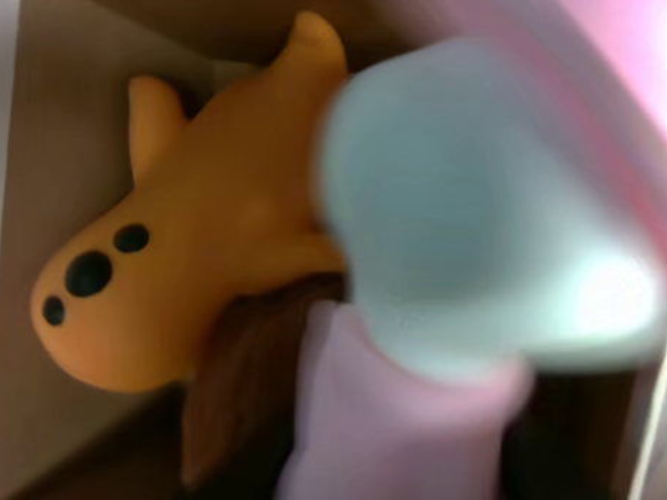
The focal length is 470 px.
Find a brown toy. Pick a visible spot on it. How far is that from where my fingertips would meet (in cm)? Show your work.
Where the fingertips would meet: at (385, 406), depth ≈ 9.5 cm
Brown toy: at (209, 237), depth ≈ 15.0 cm
Forward = object depth - fingertip depth = 15.0 - 9.5 = 5.5 cm
Right of the fingertips ≈ -5.6 cm
Down from the fingertips ≈ -3.4 cm
Straight-line distance = √(forward² + right² + down²) = √(5.5² + (-5.6)² + (-3.4)²) = 8.6 cm
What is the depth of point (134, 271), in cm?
14.9
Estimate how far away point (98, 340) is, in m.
0.150
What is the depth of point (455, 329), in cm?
7.6
